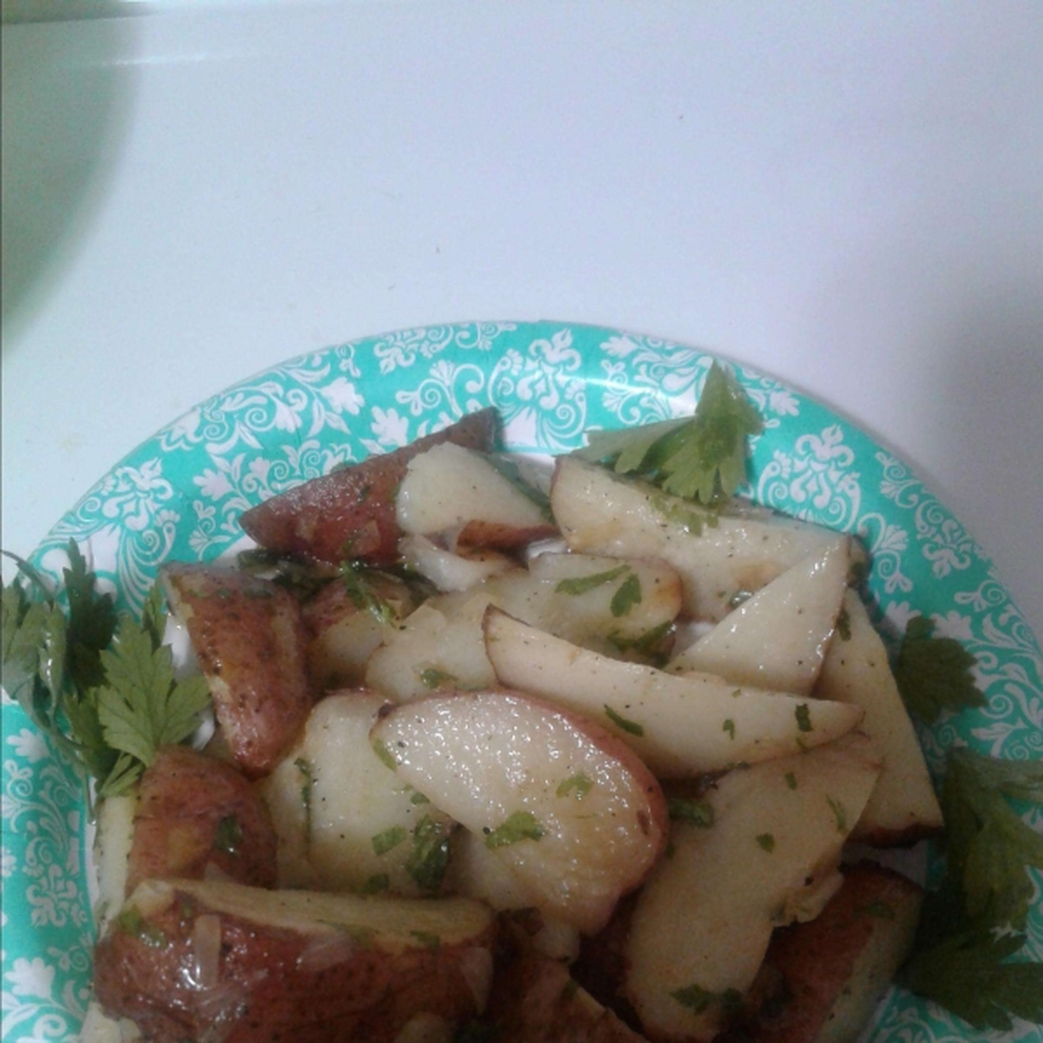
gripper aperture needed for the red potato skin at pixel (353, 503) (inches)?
0.9in or so.
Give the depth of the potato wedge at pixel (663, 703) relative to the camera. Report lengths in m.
0.231m or so.
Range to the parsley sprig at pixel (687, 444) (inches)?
Its depth is about 10.5in.
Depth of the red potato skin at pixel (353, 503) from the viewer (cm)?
26.9cm or so.
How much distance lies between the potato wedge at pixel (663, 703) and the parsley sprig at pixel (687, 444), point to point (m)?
About 0.062m.
